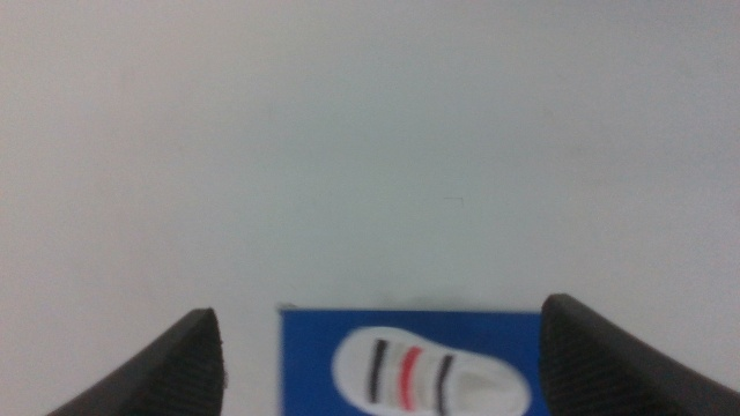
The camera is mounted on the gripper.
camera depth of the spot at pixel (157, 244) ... 37.3 cm
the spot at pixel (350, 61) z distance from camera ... 44.0 cm
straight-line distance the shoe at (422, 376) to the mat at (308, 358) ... 8.0 cm
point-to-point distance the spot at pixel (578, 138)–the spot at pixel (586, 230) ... 8.0 cm
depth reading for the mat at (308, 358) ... 36.4 cm
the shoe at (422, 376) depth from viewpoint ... 35.1 cm
